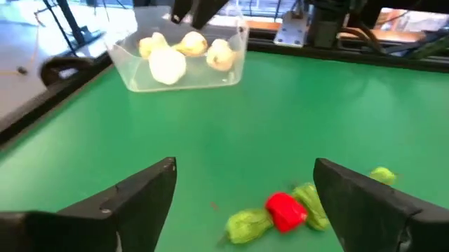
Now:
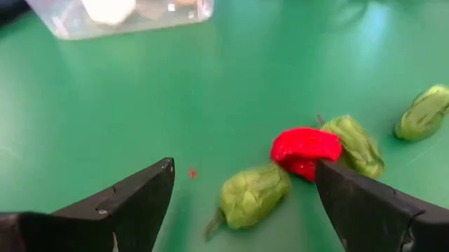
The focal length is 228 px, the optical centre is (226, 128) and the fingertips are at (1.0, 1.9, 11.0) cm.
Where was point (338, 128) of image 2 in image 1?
[305, 192]
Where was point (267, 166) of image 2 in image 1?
[259, 209]
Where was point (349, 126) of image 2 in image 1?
[311, 191]
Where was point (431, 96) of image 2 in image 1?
[376, 173]
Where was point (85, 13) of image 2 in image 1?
[151, 73]
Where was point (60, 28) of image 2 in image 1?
[132, 81]
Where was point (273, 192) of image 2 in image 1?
[261, 226]
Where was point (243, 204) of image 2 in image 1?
[240, 229]
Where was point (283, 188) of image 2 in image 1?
[267, 226]
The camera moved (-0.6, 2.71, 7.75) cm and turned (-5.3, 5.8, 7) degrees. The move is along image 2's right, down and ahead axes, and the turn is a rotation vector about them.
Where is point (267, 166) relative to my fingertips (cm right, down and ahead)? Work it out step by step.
Match in image 1: (259, 209)
Lens distortion: small
With the camera's turn undone = (259, 209) rotated by (5.3, -5.8, -7) degrees = (243, 182)
Parallax in x = 243 - 267 = -24 px
Pixels from centre = 243 - 226 = 17 px
Depth = (focal length · move right - pixels from centre · move ahead) / parallax = (228 · (-0.6) - 17 · 7.75) / (-24) = (-136.8 - 131.75) / (-24) = -268.55 / (-24) = 11.2 cm
Right of the camera = (x - centre x) · depth / focal length = (267 - 226) · 11.2 / 228 = 2.0 cm
Down from the camera = (y - centre y) · depth / focal length = (166 - 128) · 11.2 / 228 = 1.9 cm
From the fingertips = (right, down, depth) - fingertips = (2.0, 1.9, 11.2) - (1.0, 1.9, 11.0) = (1.0, 0.0, 0.2) cm
Between the fingers? yes
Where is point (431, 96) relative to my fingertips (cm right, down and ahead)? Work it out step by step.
Match in image 1: (376, 173)
Lens distortion: small
With the camera's turn undone = (376, 173) rotated by (5.3, -5.8, -7) degrees = (346, 134)
Parallax in x = 346 - 431 = -85 px
Pixels from centre = 346 - 226 = 120 px
Depth = (focal length · move right - pixels from centre · move ahead) / parallax = (228 · (-0.6) - 120 · 7.75) / (-85) = (-136.8 - 930) / (-85) = -1066.8 / (-85) = 12.6 cm
Right of the camera ≈ 11.5 cm
Down from the camera ≈ -1.8 cm
From the fingertips = (right, down, depth) - fingertips = (11.5, -1.8, 12.6) - (1.0, 1.9, 11.0) = (10.5, -3.7, 1.6) cm
Between the fingers? no
